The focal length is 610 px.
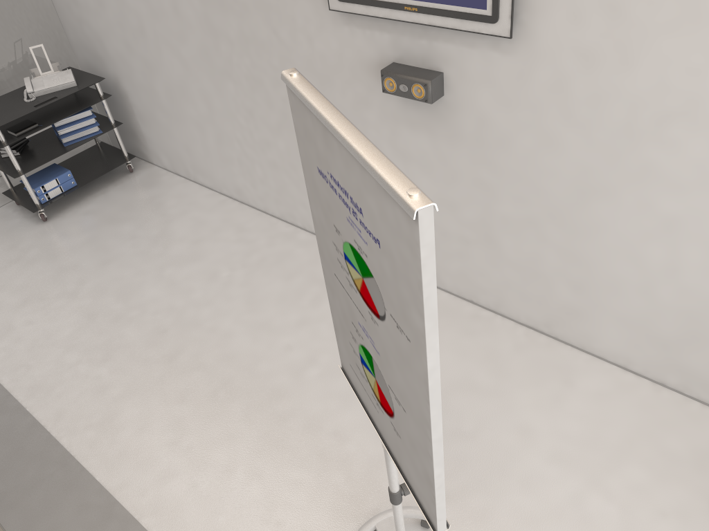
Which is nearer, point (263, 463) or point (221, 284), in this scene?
point (263, 463)

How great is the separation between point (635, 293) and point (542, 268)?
0.47m

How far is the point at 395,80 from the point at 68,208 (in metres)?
3.38

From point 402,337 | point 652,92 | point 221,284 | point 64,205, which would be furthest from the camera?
point 64,205

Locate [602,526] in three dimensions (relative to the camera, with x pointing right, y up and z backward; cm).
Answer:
(106, -111, -262)

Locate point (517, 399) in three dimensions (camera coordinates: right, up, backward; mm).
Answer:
(839, -690, -3161)

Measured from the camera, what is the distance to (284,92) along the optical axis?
3771mm

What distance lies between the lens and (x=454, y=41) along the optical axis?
2.78m

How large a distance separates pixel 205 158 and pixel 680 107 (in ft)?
11.6

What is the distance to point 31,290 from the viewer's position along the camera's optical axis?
4329 millimetres

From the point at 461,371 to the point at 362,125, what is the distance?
1481 mm

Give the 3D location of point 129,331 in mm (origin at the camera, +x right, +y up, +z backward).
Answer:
(-1428, -419, -3889)

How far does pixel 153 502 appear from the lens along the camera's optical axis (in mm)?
2954

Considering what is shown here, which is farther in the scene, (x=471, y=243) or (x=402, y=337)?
(x=471, y=243)

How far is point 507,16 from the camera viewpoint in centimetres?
249

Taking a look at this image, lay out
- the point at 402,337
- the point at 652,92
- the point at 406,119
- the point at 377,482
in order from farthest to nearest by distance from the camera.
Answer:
the point at 406,119 > the point at 377,482 > the point at 652,92 > the point at 402,337

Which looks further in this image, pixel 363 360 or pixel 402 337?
pixel 363 360

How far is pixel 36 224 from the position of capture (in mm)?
4993

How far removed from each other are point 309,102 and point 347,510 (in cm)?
210

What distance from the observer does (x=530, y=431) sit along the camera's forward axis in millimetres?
3006

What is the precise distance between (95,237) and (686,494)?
13.8 feet

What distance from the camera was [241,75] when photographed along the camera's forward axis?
13.0 feet

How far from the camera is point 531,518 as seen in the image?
268 centimetres
